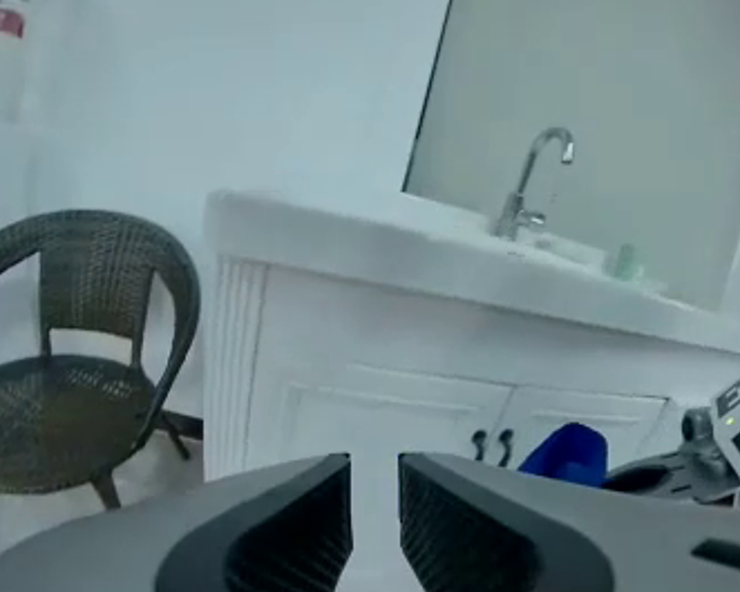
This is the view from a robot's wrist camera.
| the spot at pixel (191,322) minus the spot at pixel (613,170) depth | -418 millimetres |
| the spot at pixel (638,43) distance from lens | 816 millimetres |
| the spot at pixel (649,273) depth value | 1102 millimetres |
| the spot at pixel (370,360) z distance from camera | 349 millimetres |
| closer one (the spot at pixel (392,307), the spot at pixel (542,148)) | the spot at pixel (392,307) |
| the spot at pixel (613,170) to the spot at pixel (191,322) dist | 1314 millimetres |
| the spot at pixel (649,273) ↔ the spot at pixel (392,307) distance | 1334 millimetres |
